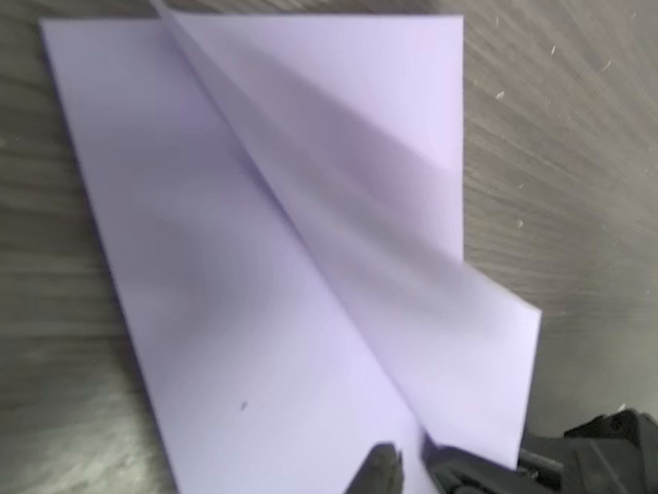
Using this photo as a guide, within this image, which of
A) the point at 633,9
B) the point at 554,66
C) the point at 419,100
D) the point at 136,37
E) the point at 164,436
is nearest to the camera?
the point at 136,37

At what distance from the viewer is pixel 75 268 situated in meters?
0.104

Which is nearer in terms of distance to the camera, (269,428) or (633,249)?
(269,428)

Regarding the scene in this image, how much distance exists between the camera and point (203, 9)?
0.105 m

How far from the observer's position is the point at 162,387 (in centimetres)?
11.9

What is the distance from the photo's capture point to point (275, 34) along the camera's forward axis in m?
0.114

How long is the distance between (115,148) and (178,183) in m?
0.012

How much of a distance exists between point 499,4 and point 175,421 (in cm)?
14.7

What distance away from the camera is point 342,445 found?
0.154 meters

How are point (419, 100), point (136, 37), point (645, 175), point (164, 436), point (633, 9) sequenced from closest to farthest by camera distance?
1. point (136, 37)
2. point (164, 436)
3. point (419, 100)
4. point (633, 9)
5. point (645, 175)

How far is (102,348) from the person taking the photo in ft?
0.363

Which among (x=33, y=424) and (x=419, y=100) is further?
(x=419, y=100)

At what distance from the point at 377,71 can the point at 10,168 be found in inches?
3.06

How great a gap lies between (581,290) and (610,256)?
0.133 ft

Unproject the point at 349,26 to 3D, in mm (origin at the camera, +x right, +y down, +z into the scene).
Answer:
(6, -52, 124)

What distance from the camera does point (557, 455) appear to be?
17.3 centimetres

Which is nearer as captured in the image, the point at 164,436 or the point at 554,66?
the point at 164,436

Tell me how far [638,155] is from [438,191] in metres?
0.194

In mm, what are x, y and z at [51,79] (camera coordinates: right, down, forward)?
(-43, -26, 95)

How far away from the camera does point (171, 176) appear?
11.0 cm

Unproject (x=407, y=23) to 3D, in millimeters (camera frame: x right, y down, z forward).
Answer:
(22, -58, 133)

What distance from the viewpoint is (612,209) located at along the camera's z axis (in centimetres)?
25.5

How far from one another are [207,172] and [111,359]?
37mm
